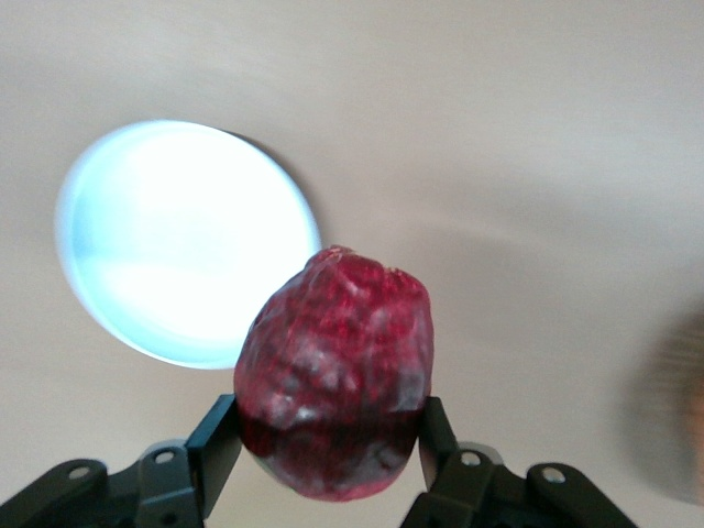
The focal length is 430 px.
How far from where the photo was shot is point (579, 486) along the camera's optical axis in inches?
3.92

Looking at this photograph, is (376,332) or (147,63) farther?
(147,63)

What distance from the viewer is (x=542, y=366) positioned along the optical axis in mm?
387

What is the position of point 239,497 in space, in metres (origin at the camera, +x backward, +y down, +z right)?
(-0.445, 0.241, -0.122)

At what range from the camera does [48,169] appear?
1.105 feet

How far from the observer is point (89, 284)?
1.121ft

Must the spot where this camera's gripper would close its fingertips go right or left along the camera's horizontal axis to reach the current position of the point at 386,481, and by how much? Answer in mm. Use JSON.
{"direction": "right", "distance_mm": 20}

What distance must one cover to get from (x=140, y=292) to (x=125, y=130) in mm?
130

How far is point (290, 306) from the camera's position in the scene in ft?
0.43

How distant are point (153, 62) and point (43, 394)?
0.33m

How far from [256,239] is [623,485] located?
0.44 m

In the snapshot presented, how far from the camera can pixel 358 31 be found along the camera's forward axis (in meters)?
0.30

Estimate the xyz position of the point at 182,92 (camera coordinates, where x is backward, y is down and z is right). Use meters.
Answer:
(-0.317, -0.131, -0.130)

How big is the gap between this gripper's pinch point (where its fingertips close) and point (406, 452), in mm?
39

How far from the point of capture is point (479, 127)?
32.1cm

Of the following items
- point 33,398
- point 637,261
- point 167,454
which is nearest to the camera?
point 167,454

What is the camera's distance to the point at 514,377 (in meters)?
0.39

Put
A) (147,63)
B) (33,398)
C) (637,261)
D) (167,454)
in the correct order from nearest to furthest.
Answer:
(167,454) < (147,63) < (637,261) < (33,398)

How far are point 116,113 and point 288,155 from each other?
0.442ft

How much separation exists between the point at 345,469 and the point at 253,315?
256 mm

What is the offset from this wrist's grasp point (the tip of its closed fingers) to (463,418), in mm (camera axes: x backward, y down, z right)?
(-242, 81, 114)

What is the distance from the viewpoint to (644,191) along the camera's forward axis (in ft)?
1.10

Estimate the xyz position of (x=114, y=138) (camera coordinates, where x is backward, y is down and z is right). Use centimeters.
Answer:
(-30.3, -9.4, -17.2)

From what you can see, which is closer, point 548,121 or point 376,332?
point 376,332

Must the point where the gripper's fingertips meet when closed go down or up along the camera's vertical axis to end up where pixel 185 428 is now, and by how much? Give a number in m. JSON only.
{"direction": "down", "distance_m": 0.095}

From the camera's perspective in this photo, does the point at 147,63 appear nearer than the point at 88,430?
Yes

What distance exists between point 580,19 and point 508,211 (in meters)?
0.14
